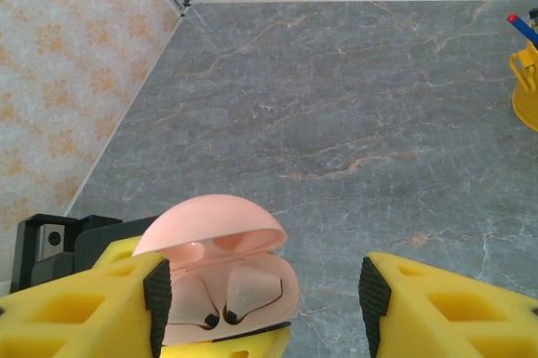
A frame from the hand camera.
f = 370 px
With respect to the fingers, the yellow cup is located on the right.
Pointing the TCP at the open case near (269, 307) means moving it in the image down.
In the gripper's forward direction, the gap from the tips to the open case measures 0.7 centimetres.
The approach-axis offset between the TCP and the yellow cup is 25.0 centimetres.
